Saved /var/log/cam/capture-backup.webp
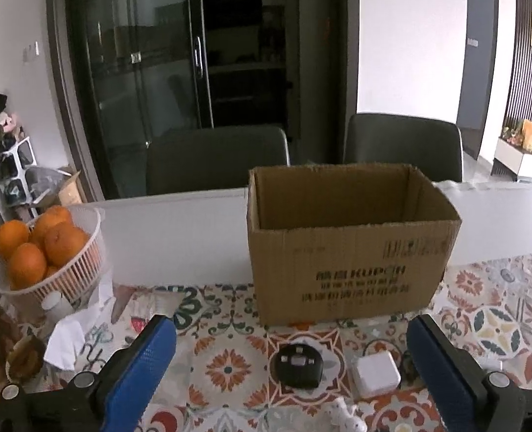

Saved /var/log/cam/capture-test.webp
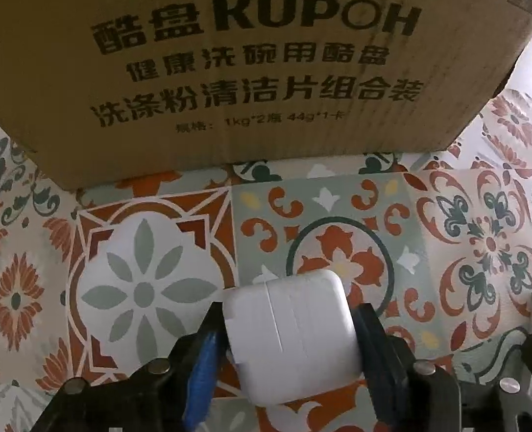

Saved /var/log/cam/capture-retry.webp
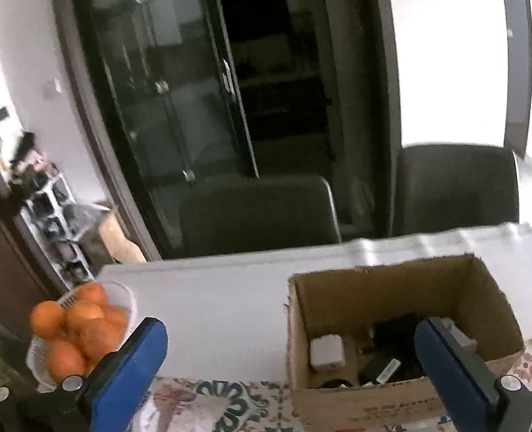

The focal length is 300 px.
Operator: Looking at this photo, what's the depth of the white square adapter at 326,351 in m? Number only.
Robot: 0.37
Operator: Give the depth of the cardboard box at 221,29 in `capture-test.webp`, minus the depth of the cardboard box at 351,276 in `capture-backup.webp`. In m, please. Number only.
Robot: -0.23
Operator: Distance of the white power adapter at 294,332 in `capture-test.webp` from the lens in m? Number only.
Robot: 0.09
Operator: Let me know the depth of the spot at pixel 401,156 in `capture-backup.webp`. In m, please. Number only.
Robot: 0.81
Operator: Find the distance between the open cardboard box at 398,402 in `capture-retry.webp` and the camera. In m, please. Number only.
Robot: 0.23
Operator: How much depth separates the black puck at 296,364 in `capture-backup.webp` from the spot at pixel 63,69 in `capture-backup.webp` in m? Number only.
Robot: 0.92
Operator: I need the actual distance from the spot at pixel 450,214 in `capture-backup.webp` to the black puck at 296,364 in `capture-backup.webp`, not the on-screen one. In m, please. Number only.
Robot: 0.24
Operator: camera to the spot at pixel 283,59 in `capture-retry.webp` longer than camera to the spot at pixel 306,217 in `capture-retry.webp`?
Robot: yes
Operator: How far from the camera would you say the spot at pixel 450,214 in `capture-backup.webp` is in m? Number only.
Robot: 0.30
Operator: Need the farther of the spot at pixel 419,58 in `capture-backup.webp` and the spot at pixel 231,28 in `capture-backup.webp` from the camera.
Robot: spot at pixel 231,28 in `capture-backup.webp`
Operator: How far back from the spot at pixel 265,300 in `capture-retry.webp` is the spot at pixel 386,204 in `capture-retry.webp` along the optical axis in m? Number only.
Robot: 1.06
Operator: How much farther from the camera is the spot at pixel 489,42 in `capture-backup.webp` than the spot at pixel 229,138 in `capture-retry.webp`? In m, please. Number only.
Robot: 0.77
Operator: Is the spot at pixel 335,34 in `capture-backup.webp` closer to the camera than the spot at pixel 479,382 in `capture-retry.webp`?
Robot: no
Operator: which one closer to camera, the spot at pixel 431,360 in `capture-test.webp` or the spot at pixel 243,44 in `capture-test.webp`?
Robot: spot at pixel 243,44 in `capture-test.webp`
